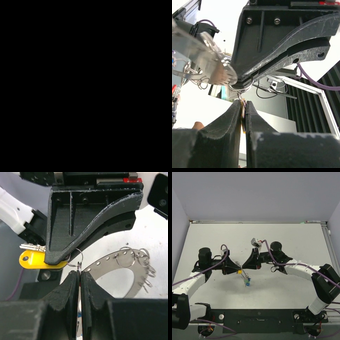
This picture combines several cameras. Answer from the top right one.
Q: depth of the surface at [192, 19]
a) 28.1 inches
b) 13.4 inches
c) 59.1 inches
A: a
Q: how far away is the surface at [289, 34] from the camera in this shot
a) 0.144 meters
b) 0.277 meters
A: a
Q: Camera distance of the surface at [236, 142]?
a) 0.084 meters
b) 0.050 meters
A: a
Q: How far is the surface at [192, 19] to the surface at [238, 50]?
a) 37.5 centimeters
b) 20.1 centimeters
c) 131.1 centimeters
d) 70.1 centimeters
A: d
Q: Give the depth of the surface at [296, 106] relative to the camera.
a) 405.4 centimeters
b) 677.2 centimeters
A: a
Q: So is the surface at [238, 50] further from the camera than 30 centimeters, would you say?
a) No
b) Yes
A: a
